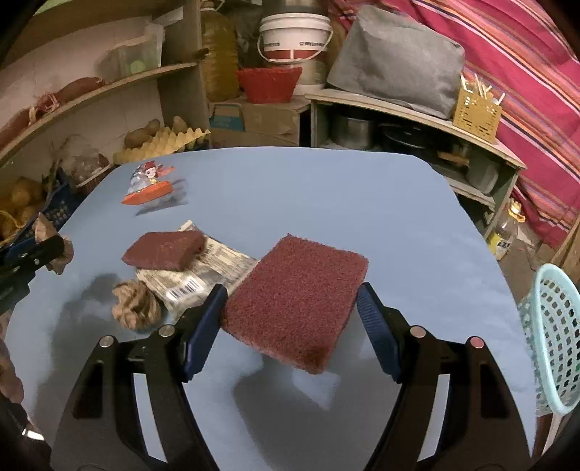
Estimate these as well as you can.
Operator: Looking at this photo, what's the depth of the spot at pixel (447, 242), in millimetres?
Robot: 229 millimetres.
Operator: Do you have the small brown paper wad in sight? Return a boolean.
Robot: True
Operator: Does the photo show a printed wrapper? Return a boolean.
Robot: True
